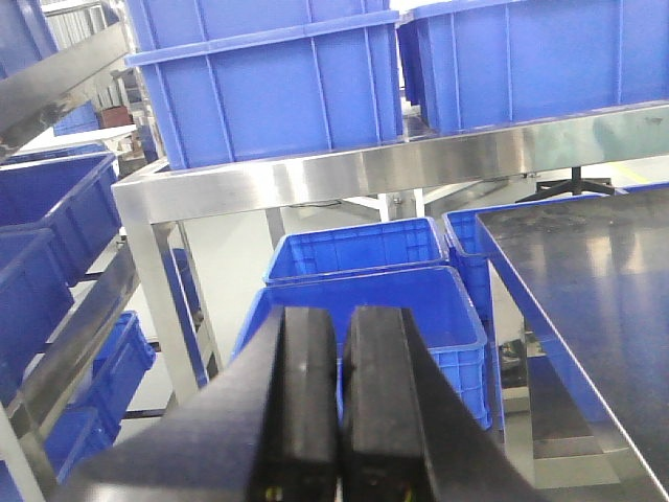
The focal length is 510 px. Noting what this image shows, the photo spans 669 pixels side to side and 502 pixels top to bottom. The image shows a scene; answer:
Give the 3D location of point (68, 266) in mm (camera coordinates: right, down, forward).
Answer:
(-520, 79, 1060)

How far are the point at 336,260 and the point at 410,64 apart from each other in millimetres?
710

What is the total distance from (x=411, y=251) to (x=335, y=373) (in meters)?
1.332

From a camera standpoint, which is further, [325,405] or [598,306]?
[598,306]

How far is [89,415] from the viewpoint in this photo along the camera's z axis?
1095mm

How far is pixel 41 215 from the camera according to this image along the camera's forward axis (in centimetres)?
134.6

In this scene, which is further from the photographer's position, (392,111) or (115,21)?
(115,21)

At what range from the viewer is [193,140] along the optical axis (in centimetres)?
68.8

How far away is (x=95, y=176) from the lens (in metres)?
1.188

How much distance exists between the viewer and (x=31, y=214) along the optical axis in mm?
1355

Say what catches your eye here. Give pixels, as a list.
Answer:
- floor (295, 219)

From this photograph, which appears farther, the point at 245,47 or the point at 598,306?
the point at 245,47

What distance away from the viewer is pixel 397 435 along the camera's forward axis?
0.249 ft

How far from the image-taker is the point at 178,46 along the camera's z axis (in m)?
0.631

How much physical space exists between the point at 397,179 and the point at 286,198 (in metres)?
0.142

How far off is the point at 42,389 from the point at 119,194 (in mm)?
395

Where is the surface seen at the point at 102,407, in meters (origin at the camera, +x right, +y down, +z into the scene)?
(-0.490, 0.401, 1.157)

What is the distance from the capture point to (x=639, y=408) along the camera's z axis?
0.305m
